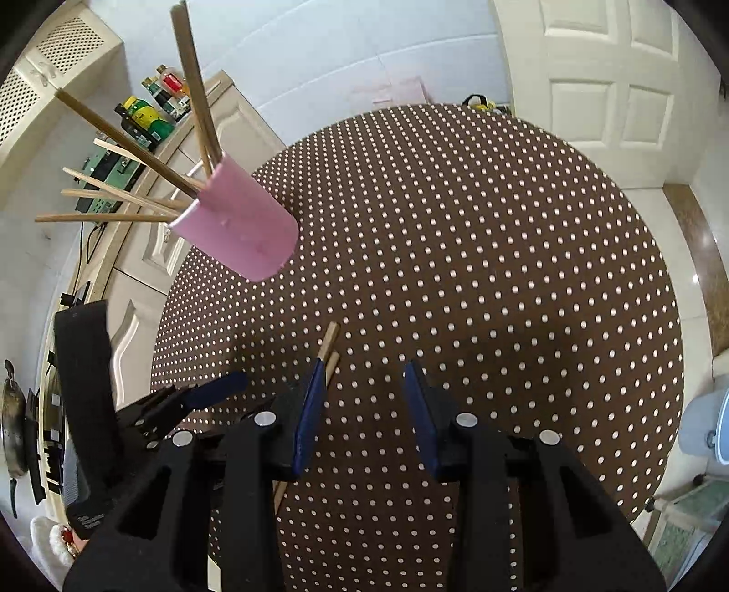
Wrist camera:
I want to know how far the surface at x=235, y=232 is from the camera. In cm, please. about 19.1 cm
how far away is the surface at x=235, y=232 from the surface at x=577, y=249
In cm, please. about 24.2 cm
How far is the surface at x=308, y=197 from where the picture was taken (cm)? about 26.7 cm
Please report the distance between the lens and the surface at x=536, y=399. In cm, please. about 12.4 cm
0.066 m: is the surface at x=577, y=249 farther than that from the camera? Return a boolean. true
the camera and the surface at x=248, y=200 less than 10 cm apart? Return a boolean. false
